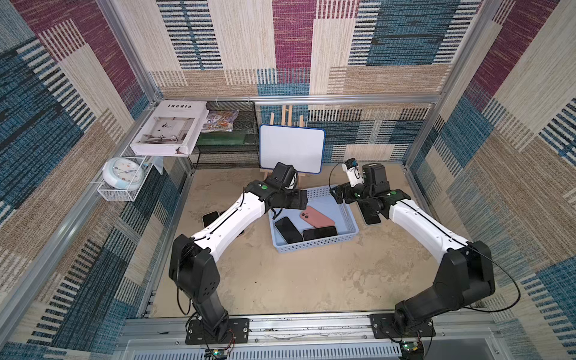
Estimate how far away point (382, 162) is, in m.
1.25
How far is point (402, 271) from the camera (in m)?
0.87
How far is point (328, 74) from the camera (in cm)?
89.7
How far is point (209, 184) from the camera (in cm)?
115.2
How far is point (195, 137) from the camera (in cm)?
79.7
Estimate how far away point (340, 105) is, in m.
1.01
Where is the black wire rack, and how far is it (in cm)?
(237, 148), 117.1 cm
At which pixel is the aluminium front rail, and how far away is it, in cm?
(455, 336), 73.6 cm
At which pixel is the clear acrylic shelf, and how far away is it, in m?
(121, 195), 0.673 m
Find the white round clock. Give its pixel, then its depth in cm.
(125, 174), 67.7 cm
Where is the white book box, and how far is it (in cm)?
(174, 127), 76.7 cm
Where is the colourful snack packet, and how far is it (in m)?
(219, 120), 0.865 m
